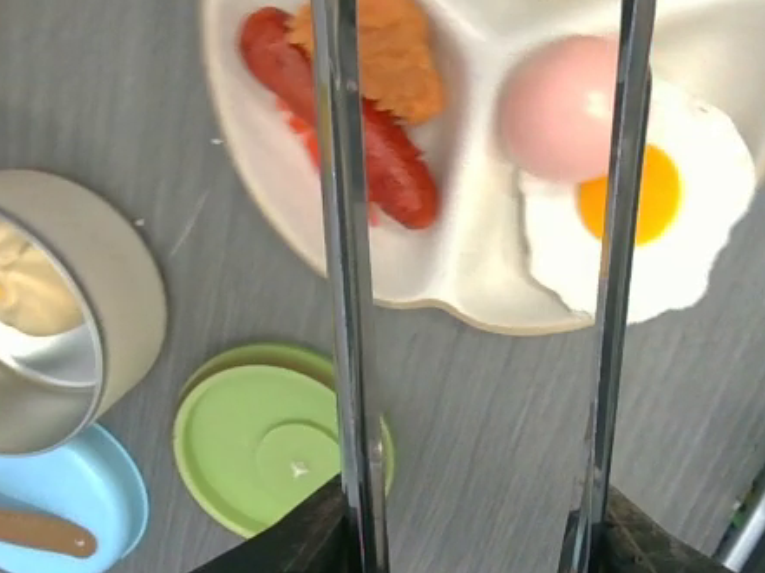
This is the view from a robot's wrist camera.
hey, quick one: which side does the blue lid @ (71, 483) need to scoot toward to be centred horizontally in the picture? right
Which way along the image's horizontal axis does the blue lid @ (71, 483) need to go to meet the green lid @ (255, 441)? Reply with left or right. right
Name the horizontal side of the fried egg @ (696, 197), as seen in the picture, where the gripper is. left
